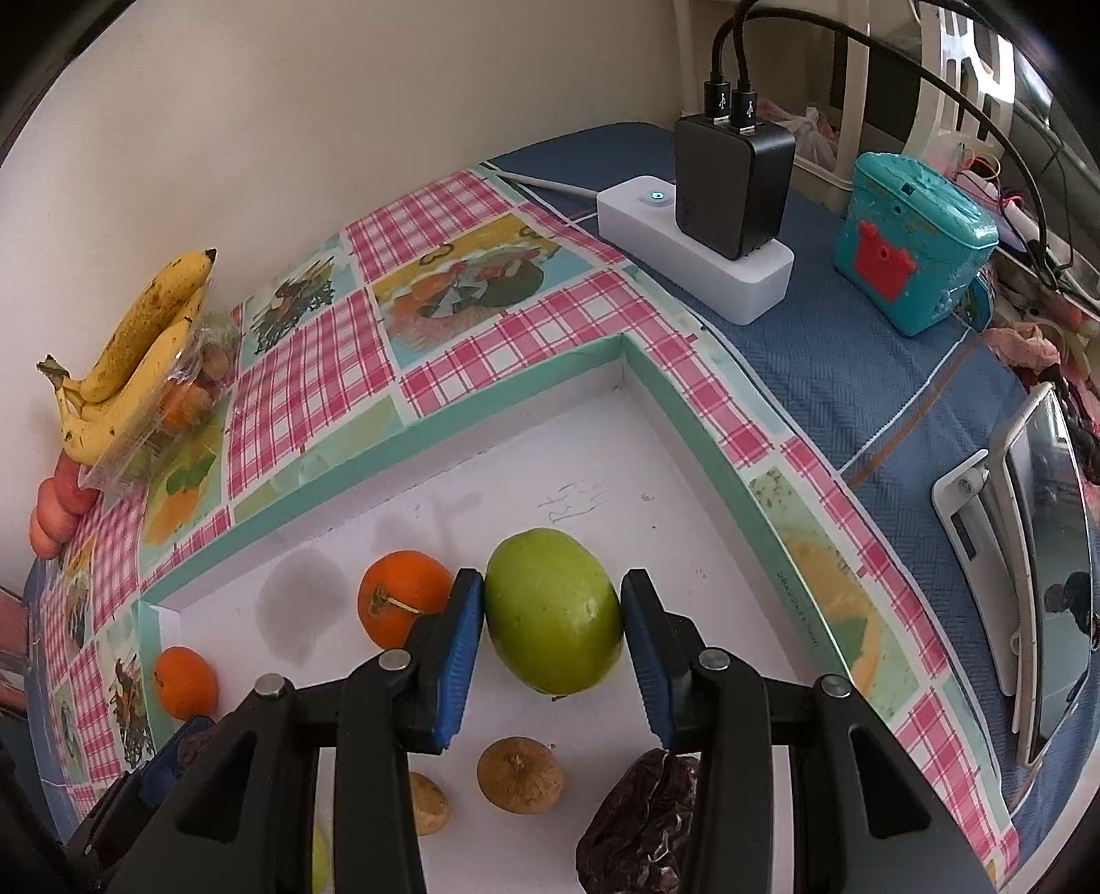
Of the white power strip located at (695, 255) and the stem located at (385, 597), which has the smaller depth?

The stem

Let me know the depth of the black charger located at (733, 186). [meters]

0.133m

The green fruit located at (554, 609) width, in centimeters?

3.7cm

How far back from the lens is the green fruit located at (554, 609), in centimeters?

10.5cm

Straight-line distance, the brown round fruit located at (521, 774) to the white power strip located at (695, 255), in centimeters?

22.3cm

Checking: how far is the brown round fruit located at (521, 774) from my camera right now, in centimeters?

10.0cm

